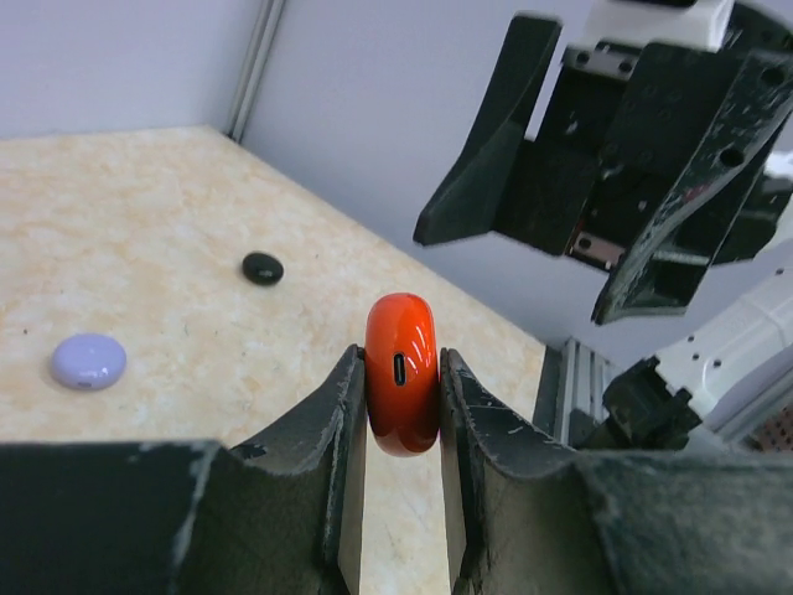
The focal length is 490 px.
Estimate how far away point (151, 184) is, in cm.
62.9
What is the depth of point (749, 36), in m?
0.226
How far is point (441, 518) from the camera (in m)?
0.425
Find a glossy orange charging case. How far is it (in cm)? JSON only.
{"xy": [400, 350], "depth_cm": 12.9}
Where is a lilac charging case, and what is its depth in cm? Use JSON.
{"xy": [89, 362], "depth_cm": 36.3}
